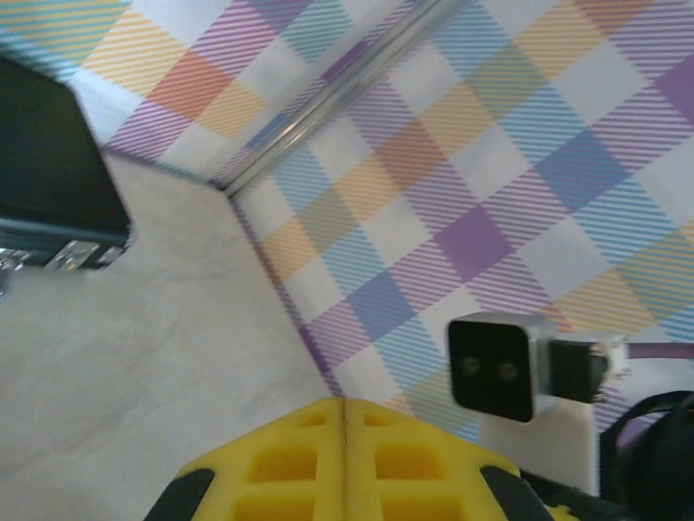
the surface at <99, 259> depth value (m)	0.39
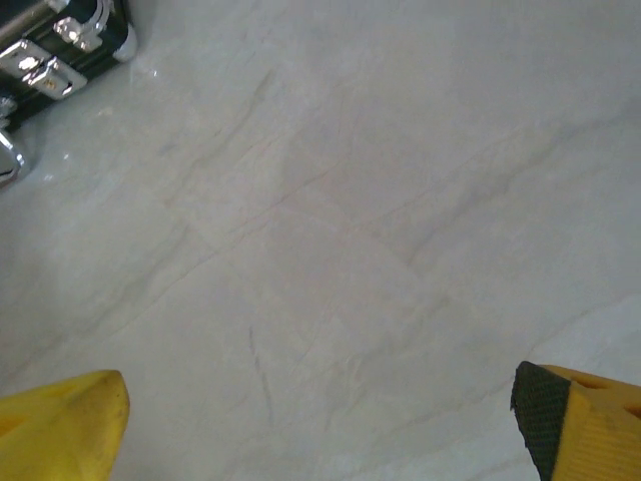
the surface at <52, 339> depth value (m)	0.23
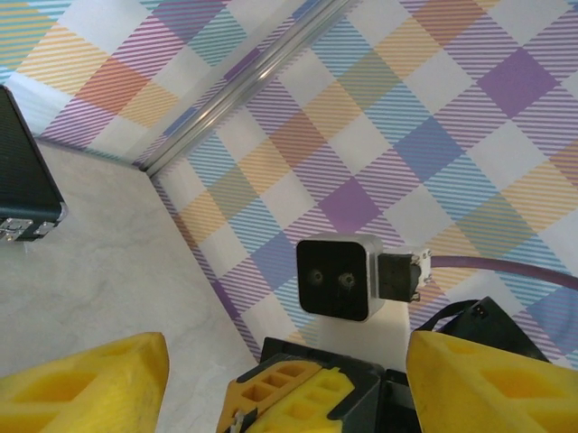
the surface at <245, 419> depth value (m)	0.12
